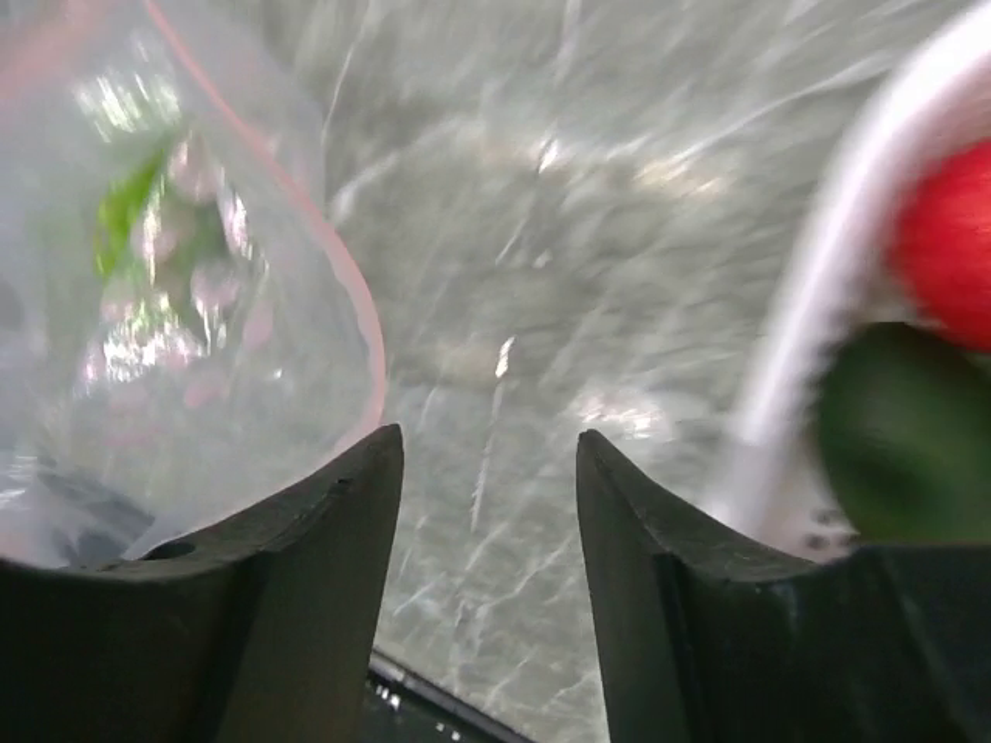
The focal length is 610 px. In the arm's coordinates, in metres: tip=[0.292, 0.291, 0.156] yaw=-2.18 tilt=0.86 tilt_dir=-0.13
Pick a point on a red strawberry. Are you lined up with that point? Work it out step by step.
Red strawberry: pixel (940, 251)
Where the gripper would land if it went straight down: (646, 370)
Error right in the image ≈ 0.097 m
Error up in the image ≈ 0.047 m
Image right, in the arm's axes = (cos(yaw), sin(yaw)) = (cos(-2.18), sin(-2.18)) = (-0.572, -0.820)
Image up, in the arm's axes = (-sin(yaw), cos(yaw)) = (0.820, -0.572)
Move = error right · image right + error up · image up = 0.097 · (-0.572, -0.820) + 0.047 · (0.820, -0.572) = (-0.017, -0.106) m
Goal = tip + move = (0.292, 0.291) + (-0.017, -0.106) = (0.275, 0.185) m
Distance to move = √((-0.017)² + (-0.106)²) = 0.107 m
Lined up (within 0.02 m)? 0.107 ≥ 0.02, so no
